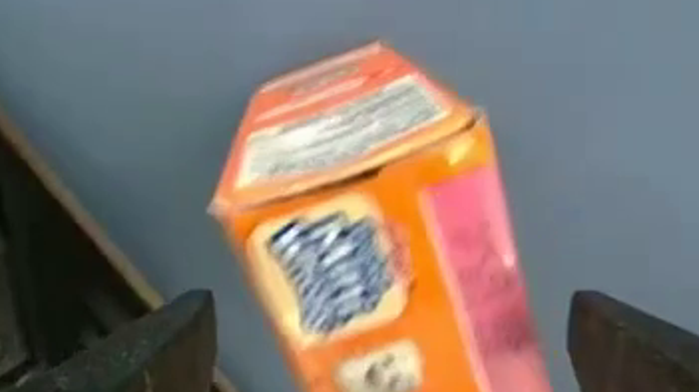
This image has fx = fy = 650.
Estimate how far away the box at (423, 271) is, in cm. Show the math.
True span ≈ 4.3 cm
Endpoints: (278, 338), (512, 231)
Span in the image = √((512 - 278)² + (338 - 231)²) = 257 px
Distance = focal length × true span / span in the image = 650 × 4.3 / 257 = 10.9 cm
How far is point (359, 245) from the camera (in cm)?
10.3
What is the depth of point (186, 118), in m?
0.223
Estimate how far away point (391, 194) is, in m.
0.100
